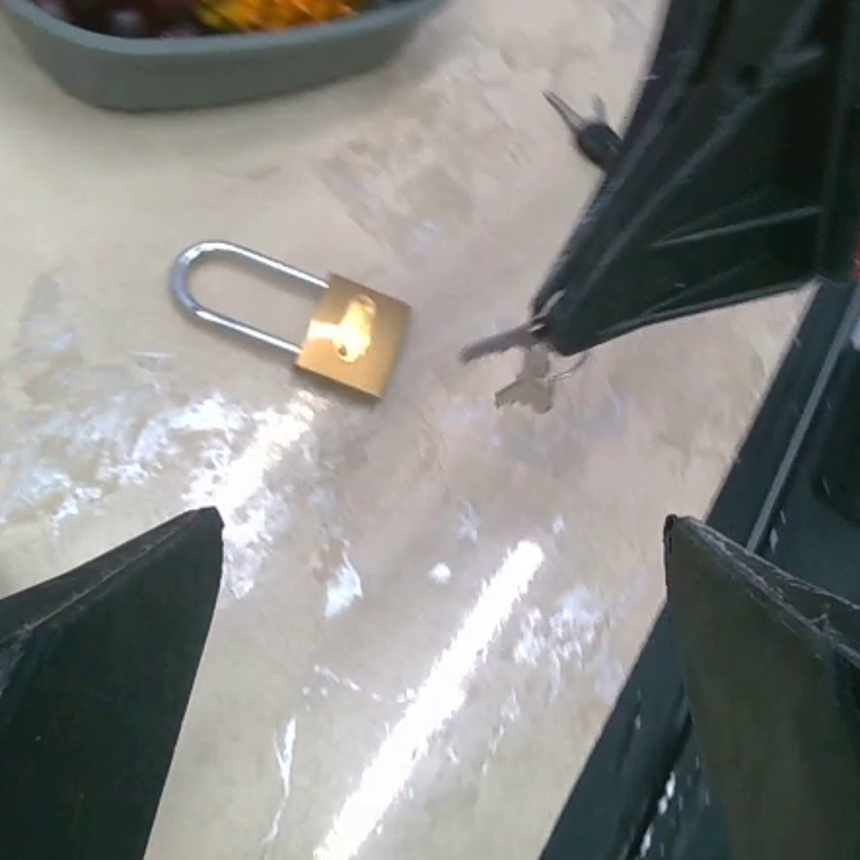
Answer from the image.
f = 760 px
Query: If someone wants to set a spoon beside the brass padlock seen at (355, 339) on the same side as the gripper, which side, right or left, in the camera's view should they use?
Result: right
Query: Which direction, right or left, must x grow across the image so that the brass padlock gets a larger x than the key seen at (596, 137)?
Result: left
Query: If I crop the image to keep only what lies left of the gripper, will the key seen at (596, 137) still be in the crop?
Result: no
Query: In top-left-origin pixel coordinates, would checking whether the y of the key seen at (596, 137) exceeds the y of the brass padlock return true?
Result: no
